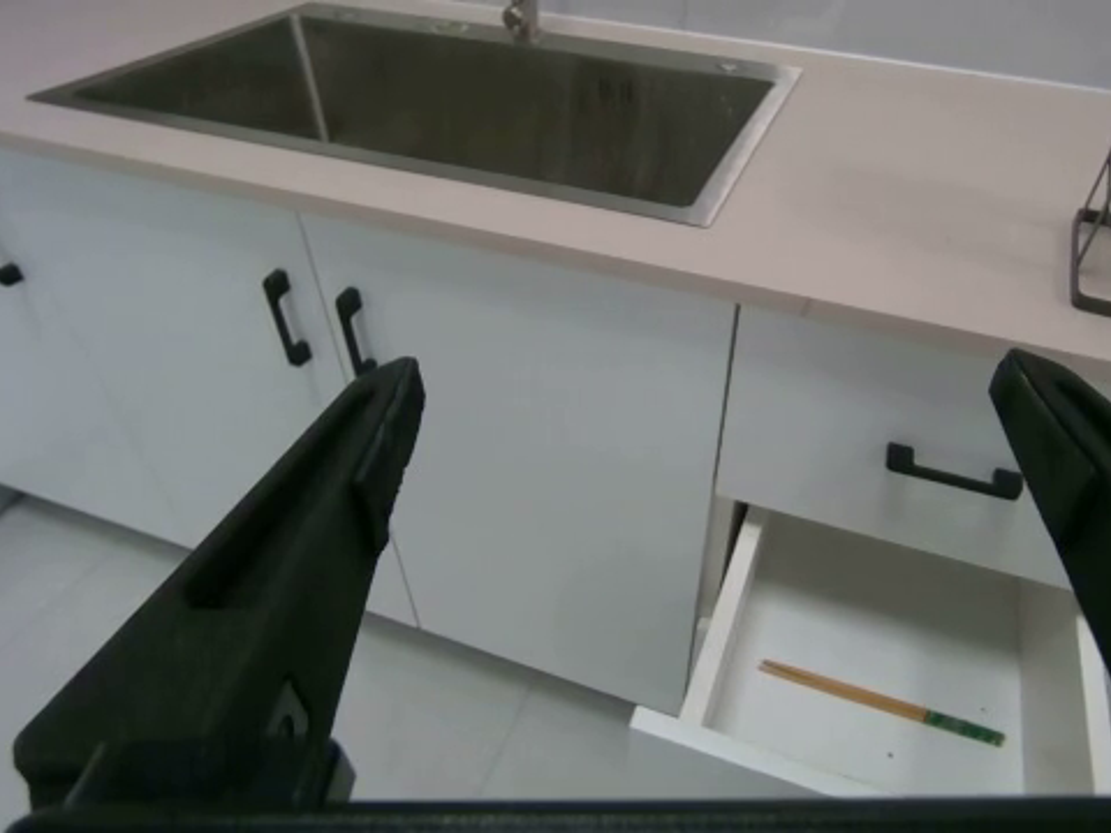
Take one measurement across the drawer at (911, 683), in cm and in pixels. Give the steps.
True size ≈ 32.6 cm
Edges: (709, 629), (1109, 736)
Size in the image = √((1109 − 709)² + (736 − 629)²) = 414 px
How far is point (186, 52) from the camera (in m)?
0.859
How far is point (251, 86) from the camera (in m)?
0.941
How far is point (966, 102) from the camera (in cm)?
86.3
